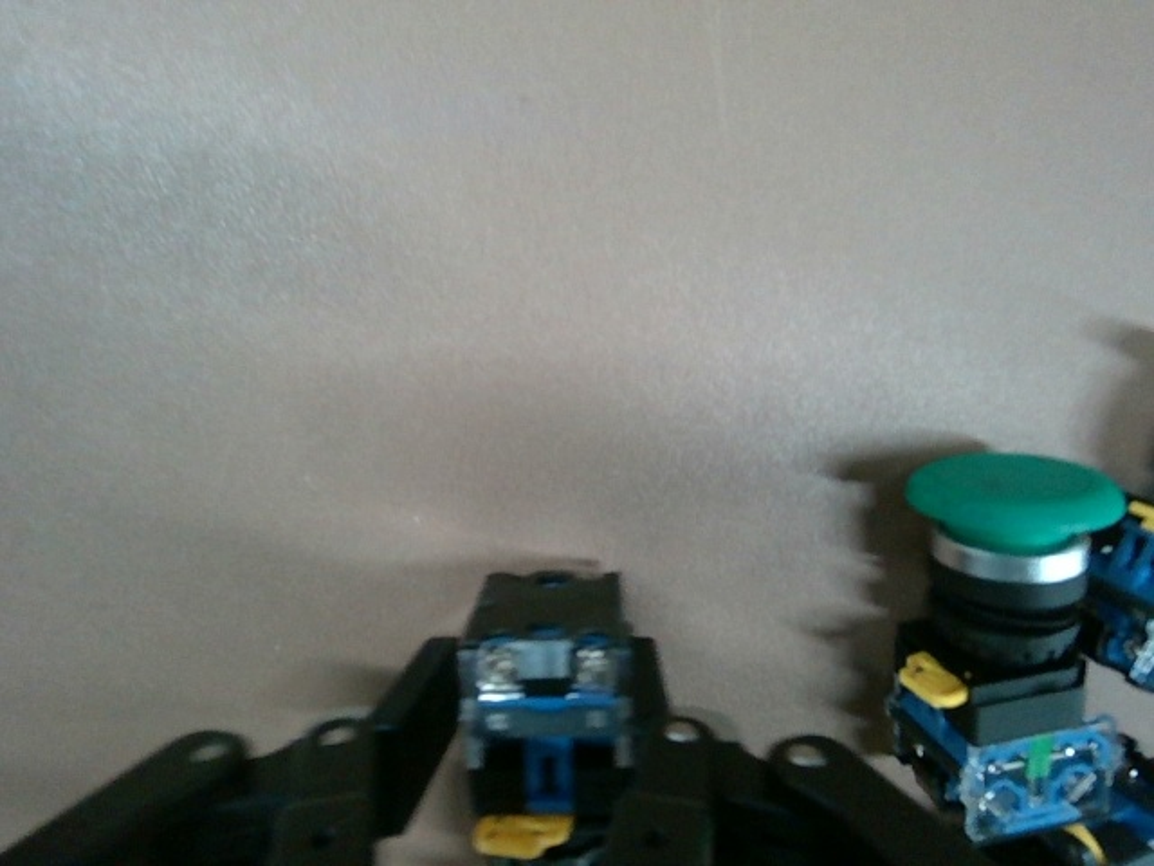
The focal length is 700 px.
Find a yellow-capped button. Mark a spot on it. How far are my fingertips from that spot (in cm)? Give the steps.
Where the fingertips would meet: at (538, 705), depth ≈ 16.4 cm
Yellow-capped button: at (523, 838), depth ≈ 12.7 cm
Ahead = object depth − fingertip depth = 12.7 − 16.4 = -3.7 cm
Right of the fingertips ≈ 0.0 cm
Down from the fingertips ≈ 1.1 cm
Straight-line distance = √(ahead² + right² + down²) = √((-3.7)² + 0.0² + 1.1²) = 3.9 cm
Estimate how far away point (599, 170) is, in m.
0.141
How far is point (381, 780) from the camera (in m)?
0.113
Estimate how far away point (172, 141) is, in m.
0.130
